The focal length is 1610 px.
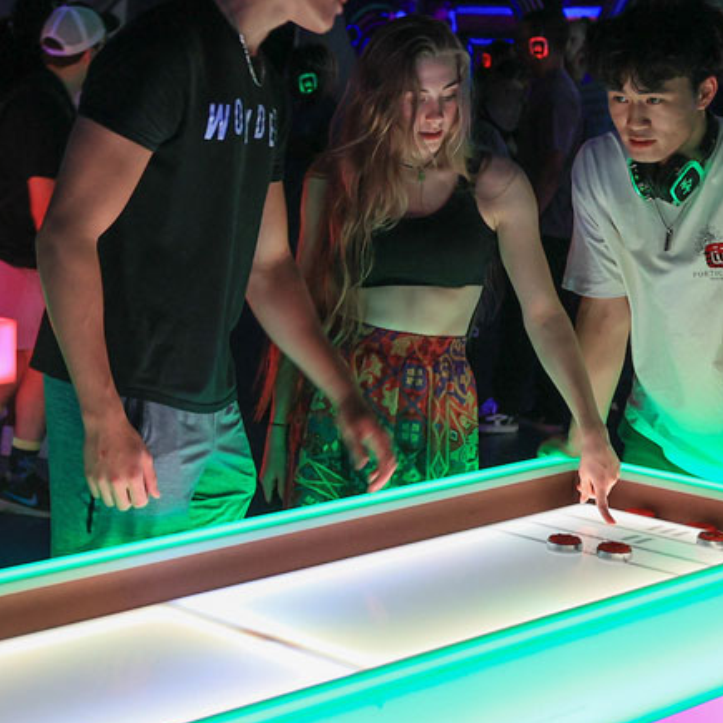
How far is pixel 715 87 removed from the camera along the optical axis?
2.41 m

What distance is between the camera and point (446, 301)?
2816 mm

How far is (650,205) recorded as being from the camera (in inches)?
98.7

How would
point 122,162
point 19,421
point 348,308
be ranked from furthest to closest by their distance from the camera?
point 19,421, point 348,308, point 122,162

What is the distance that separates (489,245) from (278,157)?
64 cm

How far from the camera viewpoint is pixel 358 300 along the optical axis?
9.22 ft

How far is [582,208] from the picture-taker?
8.52 ft

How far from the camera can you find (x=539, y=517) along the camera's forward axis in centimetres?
238

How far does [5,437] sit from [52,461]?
305 centimetres

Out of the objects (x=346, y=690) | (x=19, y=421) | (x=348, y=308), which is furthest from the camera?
(x=19, y=421)

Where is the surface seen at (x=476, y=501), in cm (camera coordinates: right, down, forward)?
(16, 20, 230)

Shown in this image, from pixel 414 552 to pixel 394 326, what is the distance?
28.7 inches

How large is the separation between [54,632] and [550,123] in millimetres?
4190

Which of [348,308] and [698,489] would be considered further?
[348,308]

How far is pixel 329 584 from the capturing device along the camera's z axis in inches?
78.1

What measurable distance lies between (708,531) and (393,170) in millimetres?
876

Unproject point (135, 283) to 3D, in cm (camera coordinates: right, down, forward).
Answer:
(-30, -10, 211)

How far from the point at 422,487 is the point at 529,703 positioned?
652mm

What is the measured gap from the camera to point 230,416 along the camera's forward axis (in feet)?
7.40

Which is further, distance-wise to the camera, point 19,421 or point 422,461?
point 19,421

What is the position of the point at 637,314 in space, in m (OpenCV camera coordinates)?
(0.44, -0.08, 2.61)

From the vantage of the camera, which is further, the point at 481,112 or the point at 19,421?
the point at 481,112

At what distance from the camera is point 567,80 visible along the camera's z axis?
573 centimetres
